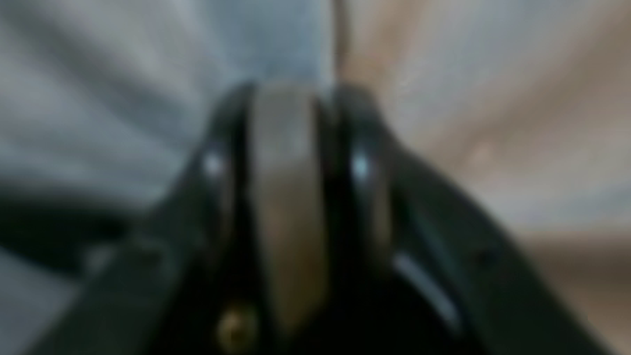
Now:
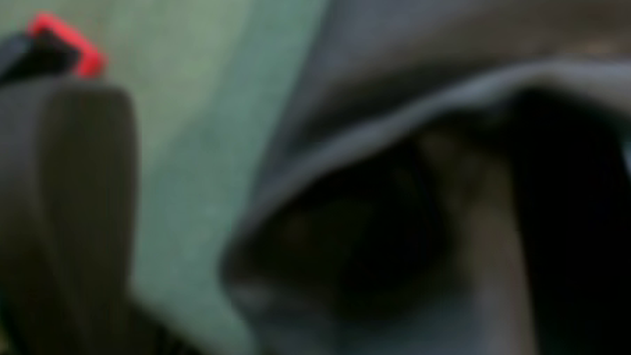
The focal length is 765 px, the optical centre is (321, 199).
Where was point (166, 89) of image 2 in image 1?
out of view
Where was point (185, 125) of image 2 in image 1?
out of view
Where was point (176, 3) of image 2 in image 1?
out of view
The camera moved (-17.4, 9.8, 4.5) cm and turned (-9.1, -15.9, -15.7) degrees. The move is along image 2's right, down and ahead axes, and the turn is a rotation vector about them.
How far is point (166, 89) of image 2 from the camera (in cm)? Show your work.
Same point in image 1: out of view, so can't triangulate
Depth: about 15.7 cm
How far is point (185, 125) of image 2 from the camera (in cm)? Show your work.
Same point in image 1: out of view, so can't triangulate
Depth: about 15.5 cm
